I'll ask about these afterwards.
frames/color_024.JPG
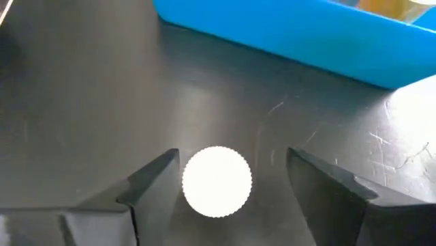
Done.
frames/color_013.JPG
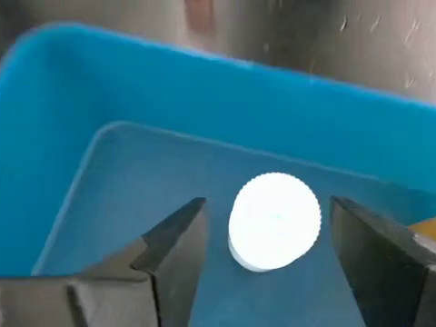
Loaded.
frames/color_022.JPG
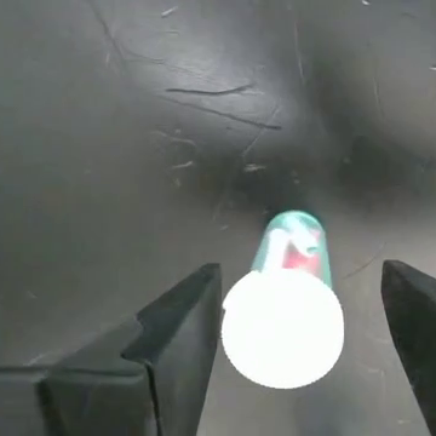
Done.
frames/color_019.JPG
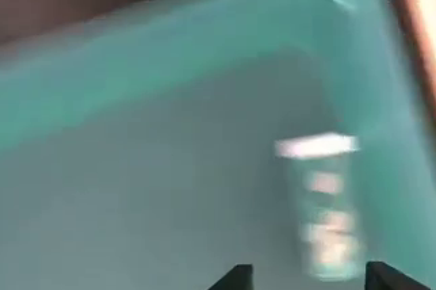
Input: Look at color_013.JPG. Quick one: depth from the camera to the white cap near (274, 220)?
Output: 9.4 cm
